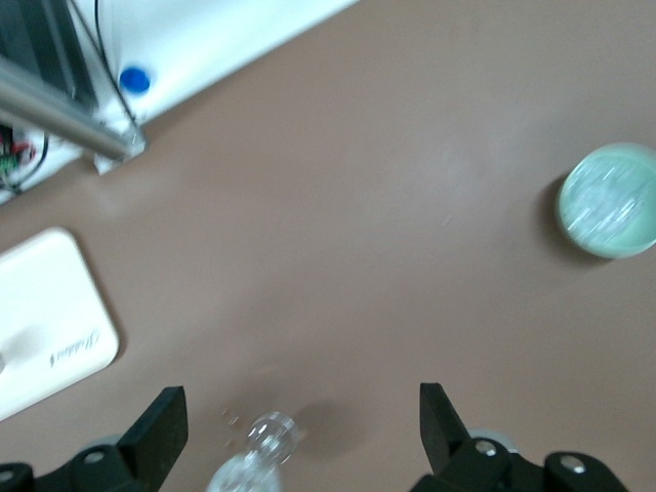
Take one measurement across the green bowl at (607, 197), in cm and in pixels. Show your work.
Actual span ≈ 14.5 cm
Opposite edges: (606, 146), (606, 257)
Span in pixels = 257 - 146 = 111 px
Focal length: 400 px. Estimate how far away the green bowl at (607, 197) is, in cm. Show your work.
Distance = focal length × actual span / span in pixels = 400 × 14.5 / 111 = 52.3 cm
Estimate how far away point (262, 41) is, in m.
0.593
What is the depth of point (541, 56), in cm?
56.6
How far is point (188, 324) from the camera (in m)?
0.588
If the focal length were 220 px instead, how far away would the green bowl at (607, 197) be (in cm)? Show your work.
Distance = focal length × actual span / span in pixels = 220 × 14.5 / 111 = 28.7 cm
